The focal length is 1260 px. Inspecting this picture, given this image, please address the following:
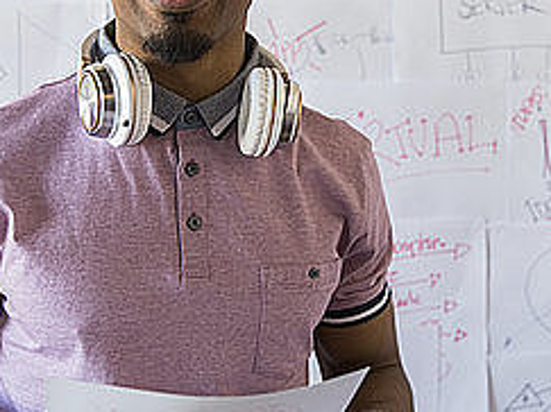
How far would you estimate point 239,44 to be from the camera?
121 cm

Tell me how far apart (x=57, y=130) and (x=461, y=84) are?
3.50 feet

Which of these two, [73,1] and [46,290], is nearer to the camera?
[46,290]

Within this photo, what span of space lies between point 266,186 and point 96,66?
20cm

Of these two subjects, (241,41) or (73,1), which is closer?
(241,41)

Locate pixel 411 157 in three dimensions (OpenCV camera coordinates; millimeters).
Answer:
(224, -80, 2073)

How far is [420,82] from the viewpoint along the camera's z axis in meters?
2.07

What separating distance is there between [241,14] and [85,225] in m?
0.25

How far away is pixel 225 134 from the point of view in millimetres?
1168

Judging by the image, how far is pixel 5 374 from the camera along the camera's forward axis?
3.80ft

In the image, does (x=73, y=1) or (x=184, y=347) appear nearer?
(x=184, y=347)

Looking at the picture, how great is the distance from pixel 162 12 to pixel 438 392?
1157 millimetres

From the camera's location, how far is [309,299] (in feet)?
3.90

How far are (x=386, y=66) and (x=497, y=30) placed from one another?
0.20 metres

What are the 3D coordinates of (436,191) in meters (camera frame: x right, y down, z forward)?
(0.27, -0.02, 2.09)

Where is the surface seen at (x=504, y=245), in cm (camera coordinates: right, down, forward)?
(38, 7, 211)

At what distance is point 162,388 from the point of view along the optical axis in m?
1.12

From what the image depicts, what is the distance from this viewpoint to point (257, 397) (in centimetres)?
98

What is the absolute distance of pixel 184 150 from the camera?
1151 millimetres

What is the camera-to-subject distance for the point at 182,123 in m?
1.15

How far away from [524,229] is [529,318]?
0.15 meters
